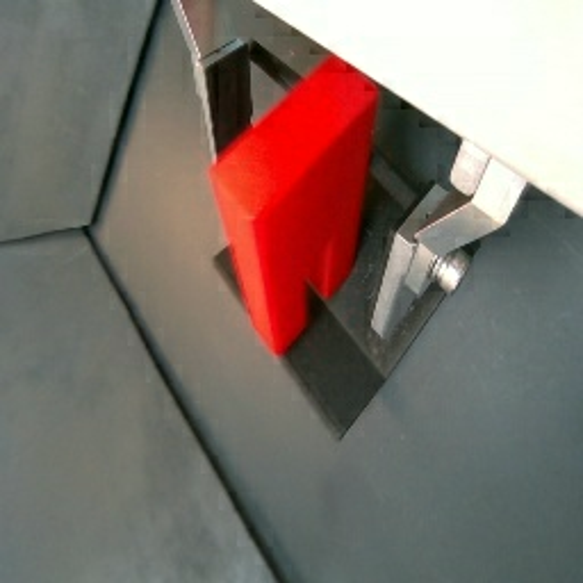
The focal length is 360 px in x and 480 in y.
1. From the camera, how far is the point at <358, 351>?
22.0 cm
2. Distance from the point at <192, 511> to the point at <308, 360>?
14.9 cm
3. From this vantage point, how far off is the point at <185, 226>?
30.5 cm
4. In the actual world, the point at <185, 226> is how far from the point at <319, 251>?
17.2 cm
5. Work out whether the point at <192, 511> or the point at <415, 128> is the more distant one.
the point at <192, 511>
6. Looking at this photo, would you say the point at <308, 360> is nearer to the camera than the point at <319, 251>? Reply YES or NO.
NO
